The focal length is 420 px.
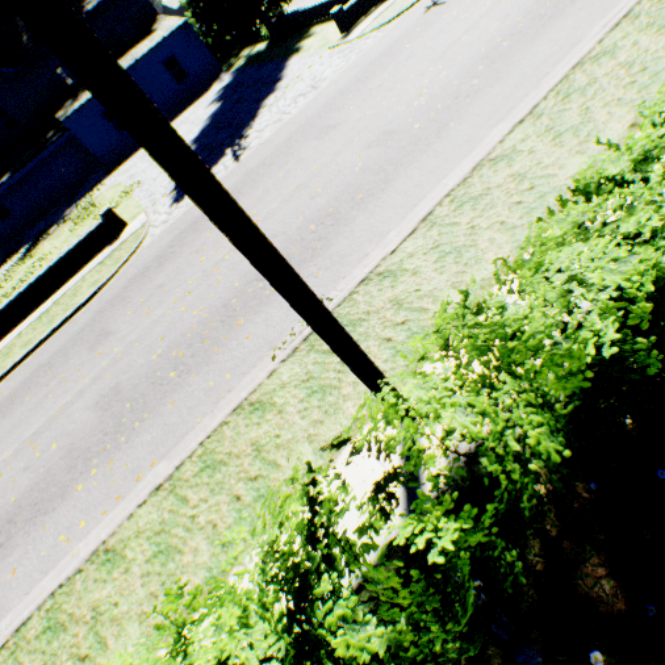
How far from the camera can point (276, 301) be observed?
24.9 ft

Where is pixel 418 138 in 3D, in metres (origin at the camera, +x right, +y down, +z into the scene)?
(1.78, -4.03, 8.42)

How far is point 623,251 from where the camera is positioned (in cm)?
259

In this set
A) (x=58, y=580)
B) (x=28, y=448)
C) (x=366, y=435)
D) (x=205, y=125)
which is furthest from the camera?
(x=205, y=125)

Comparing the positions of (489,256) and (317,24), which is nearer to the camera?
(489,256)

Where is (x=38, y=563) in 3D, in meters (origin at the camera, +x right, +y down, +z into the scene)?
(-4.45, 3.47, 6.77)

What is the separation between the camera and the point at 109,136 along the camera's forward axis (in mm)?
26482

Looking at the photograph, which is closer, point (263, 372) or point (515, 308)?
point (515, 308)

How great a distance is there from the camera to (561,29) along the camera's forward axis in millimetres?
8032

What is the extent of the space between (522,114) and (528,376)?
6.27 meters

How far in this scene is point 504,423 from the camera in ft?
7.74

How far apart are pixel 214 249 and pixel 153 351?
298 centimetres

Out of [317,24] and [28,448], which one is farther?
[317,24]

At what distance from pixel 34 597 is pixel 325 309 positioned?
21.1ft

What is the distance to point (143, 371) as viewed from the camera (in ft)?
28.2

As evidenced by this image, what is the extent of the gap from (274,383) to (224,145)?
42.9 ft

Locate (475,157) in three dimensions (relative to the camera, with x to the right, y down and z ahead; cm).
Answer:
(248, -305, 704)

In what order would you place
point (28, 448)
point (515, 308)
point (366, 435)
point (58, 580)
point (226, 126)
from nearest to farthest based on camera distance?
point (515, 308) → point (366, 435) → point (58, 580) → point (28, 448) → point (226, 126)

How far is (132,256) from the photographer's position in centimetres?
1337

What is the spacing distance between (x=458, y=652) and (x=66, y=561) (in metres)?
6.11

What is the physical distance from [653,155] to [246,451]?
527 centimetres

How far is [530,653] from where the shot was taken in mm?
3073

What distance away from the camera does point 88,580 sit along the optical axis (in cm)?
582
